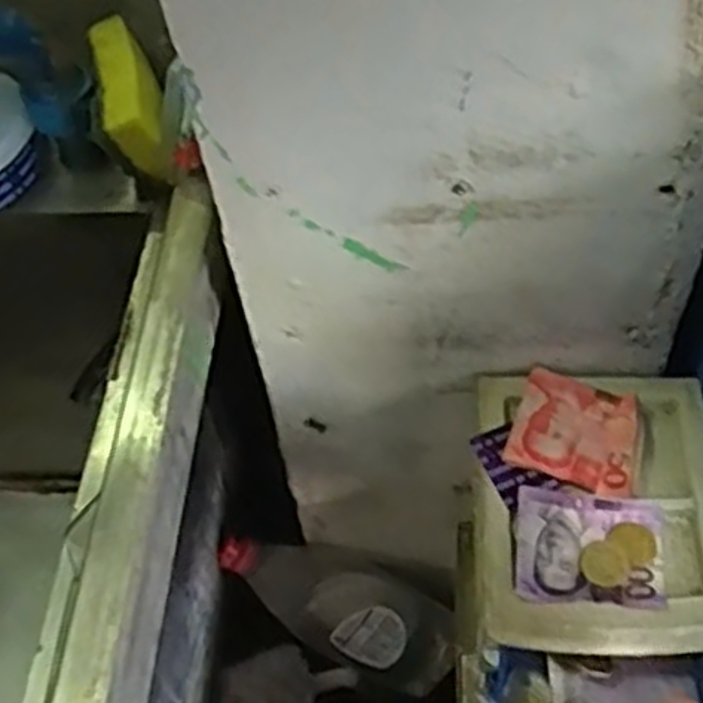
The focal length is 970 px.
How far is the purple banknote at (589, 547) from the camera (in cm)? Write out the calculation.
Edges: (513, 547), (663, 547)
True size: about 8.2 cm
Apparent size = 663 - 513 = 150 px
Depth = focal length * true size / apparent size = 970 * 8.2 / 150 = 53.0 cm
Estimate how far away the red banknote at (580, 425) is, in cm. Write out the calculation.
Edges: (514, 417), (640, 455)
True size: about 7.7 cm
Apparent size = sqrt((640 - 514)^2 + (455 - 417)^2) = 132 px
Depth = focal length * true size / apparent size = 970 * 7.7 / 132 = 56.6 cm
